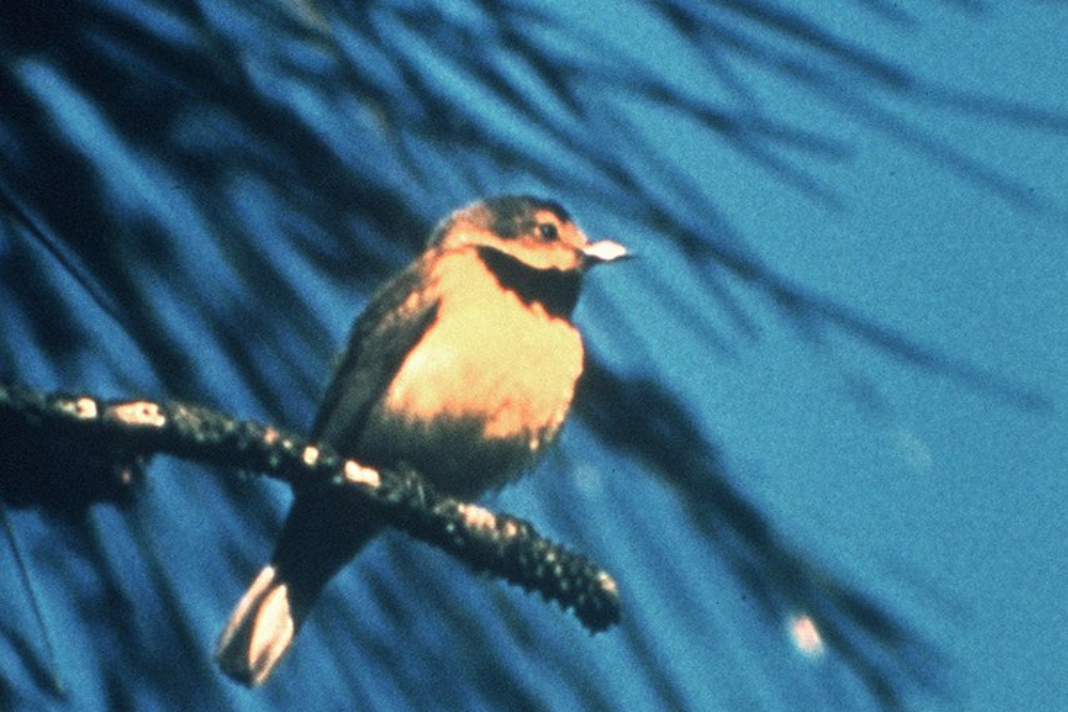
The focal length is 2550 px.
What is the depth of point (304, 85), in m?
0.318
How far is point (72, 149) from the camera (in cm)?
32.0
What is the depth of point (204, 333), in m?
0.334
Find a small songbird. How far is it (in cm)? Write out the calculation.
Location: (432, 394)
Edges: (228, 673), (563, 216)
Span in pixels = sqrt((563 - 228)^2 + (673 - 216)^2) = 567 px
True span ≈ 12.5 cm
Distance = focal length * true span / span in pixels = 2550 * 12.5 / 567 = 56.2 cm
